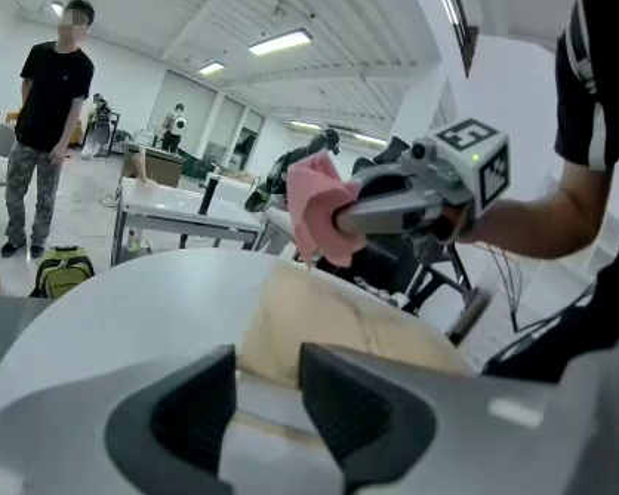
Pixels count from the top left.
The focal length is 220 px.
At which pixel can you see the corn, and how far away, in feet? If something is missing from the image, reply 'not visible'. not visible
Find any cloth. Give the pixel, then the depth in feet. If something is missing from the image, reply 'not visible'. (311, 205), 0.6 feet
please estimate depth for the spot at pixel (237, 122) The camera is 15.1 feet from the spot at pixel (237, 122).
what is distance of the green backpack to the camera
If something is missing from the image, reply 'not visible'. Around 2.2 feet.
